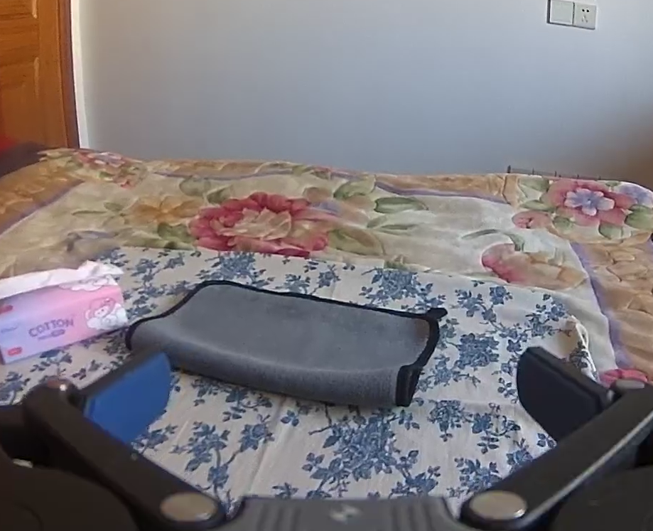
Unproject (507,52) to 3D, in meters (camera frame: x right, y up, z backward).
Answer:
(0.605, 0.707, -1.584)

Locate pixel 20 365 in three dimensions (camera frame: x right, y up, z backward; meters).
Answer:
(-0.331, -0.112, -0.494)

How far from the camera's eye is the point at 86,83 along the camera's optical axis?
2.001 m

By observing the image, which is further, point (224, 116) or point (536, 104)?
point (224, 116)

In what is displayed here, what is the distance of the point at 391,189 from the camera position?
104.8cm

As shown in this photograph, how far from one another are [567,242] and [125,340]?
71.8 cm

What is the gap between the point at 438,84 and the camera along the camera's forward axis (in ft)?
5.548

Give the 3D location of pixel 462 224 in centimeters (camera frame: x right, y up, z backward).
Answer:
(24.1, 7.0, -90.9)

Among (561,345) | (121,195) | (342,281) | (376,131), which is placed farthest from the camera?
(376,131)

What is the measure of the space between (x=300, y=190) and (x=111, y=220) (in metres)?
0.379

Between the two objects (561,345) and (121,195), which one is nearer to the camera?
(561,345)

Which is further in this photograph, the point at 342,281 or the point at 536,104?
the point at 536,104

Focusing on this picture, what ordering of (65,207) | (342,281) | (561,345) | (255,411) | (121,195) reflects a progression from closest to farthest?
(255,411) < (561,345) < (342,281) < (65,207) < (121,195)

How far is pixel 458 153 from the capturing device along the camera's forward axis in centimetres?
177.8

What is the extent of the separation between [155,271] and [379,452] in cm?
43.6

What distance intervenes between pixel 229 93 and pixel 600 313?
161.3cm

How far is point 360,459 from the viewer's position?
0.407 metres

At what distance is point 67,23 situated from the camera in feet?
5.973

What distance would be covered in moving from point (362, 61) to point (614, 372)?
1.463 metres

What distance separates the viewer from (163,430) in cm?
42.9

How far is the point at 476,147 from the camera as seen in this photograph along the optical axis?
1.751 meters

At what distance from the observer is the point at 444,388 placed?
1.615 feet

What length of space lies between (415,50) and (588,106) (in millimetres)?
633
